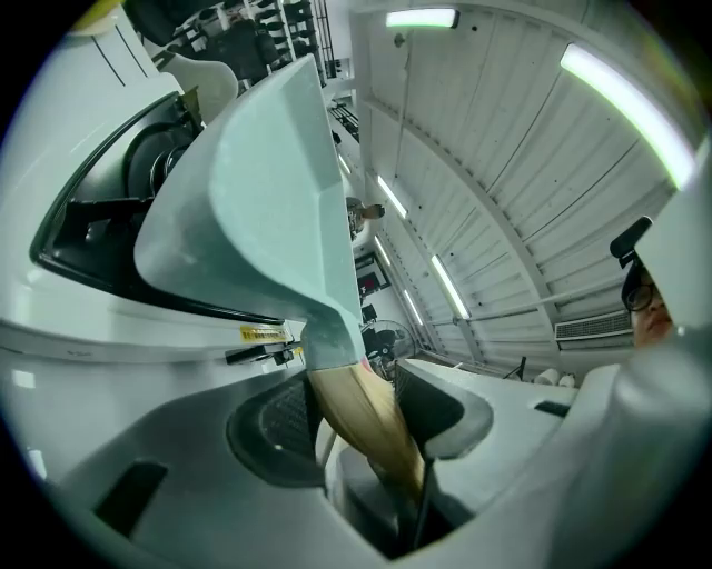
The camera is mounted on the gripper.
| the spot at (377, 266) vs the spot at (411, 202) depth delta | 1.27 m |
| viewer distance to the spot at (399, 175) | 3.04 m |
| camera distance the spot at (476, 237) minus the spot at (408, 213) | -1.49 m |
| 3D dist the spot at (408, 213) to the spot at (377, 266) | 1.59 m |
